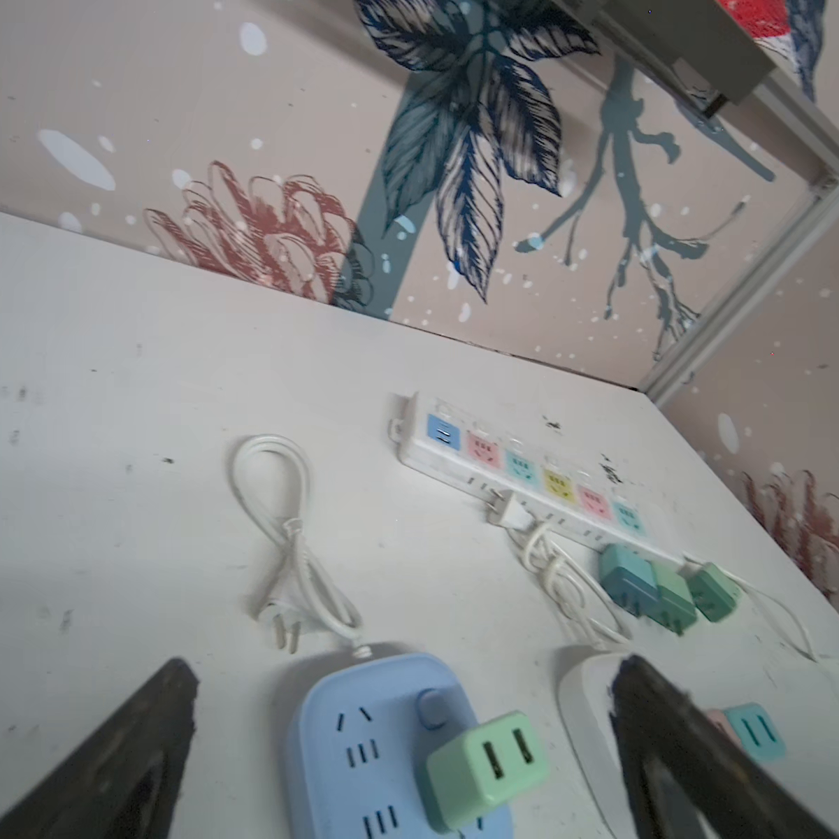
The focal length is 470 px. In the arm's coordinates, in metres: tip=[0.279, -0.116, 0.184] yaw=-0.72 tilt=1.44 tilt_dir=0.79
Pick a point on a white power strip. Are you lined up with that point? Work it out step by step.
White power strip: at (525, 464)
Where the gripper would land if lowered vertically: below the image
Offset right in the image ~ 0.202 m
Offset up in the image ~ 0.297 m
Image right, in the arm's axes = (cos(yaw), sin(yaw)) = (cos(-0.72), sin(-0.72)) = (0.752, -0.659)
Image up, in the arm's axes = (-sin(yaw), cos(yaw)) = (0.659, 0.752)
Move = offset right * image right + offset up * image up = 0.202 * (0.752, -0.659) + 0.297 * (0.659, 0.752) = (0.348, 0.090) m
Goal = tip + move = (0.279, -0.116) + (0.348, 0.090) = (0.627, -0.026) m
Length of the move = sqrt(0.348**2 + 0.090**2) = 0.359 m
Lined up (within 0.02 m)? 0.359 >= 0.02, so no
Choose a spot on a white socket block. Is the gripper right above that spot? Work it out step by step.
White socket block: at (579, 698)
Where the gripper would land if lowered vertically: below the image
Offset right in the image ~ 0.201 m
Offset up in the image ~ 0.099 m
Image right, in the arm's axes = (cos(yaw), sin(yaw)) = (cos(-0.72), sin(-0.72)) = (0.752, -0.659)
Image up, in the arm's axes = (-sin(yaw), cos(yaw)) = (0.659, 0.752)
Move = offset right * image right + offset up * image up = 0.201 * (0.752, -0.659) + 0.099 * (0.659, 0.752) = (0.216, -0.058) m
Goal = tip + move = (0.279, -0.116) + (0.216, -0.058) = (0.495, -0.174) m
Length of the move = sqrt(0.216**2 + (-0.058)**2) = 0.224 m
Lined up (within 0.02 m)? 0.224 >= 0.02, so no
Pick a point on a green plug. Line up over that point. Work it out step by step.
Green plug: at (489, 768)
Where the gripper would land if lowered vertically: below the image
Offset right in the image ~ 0.088 m
Offset up in the image ~ 0.031 m
Image right, in the arm's axes = (cos(yaw), sin(yaw)) = (cos(-0.72), sin(-0.72)) = (0.752, -0.659)
Image up, in the arm's axes = (-sin(yaw), cos(yaw)) = (0.659, 0.752)
Move = offset right * image right + offset up * image up = 0.088 * (0.752, -0.659) + 0.031 * (0.659, 0.752) = (0.087, -0.035) m
Goal = tip + move = (0.279, -0.116) + (0.087, -0.035) = (0.366, -0.151) m
Length of the move = sqrt(0.087**2 + (-0.035)**2) = 0.094 m
Lined up before moving (within 0.02 m)? 0.094 >= 0.02, so no
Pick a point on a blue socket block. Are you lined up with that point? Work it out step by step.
Blue socket block: at (352, 742)
Where the gripper would land if lowered vertically: below the image
Offset right in the image ~ 0.045 m
Offset up in the image ~ 0.049 m
Image right, in the arm's axes = (cos(yaw), sin(yaw)) = (cos(-0.72), sin(-0.72)) = (0.752, -0.659)
Image up, in the arm's axes = (-sin(yaw), cos(yaw)) = (0.659, 0.752)
Move = offset right * image right + offset up * image up = 0.045 * (0.752, -0.659) + 0.049 * (0.659, 0.752) = (0.066, 0.007) m
Goal = tip + move = (0.279, -0.116) + (0.066, 0.007) = (0.345, -0.109) m
Length of the move = sqrt(0.066**2 + 0.007**2) = 0.066 m
Lined up (within 0.02 m)? 0.066 >= 0.02, so no
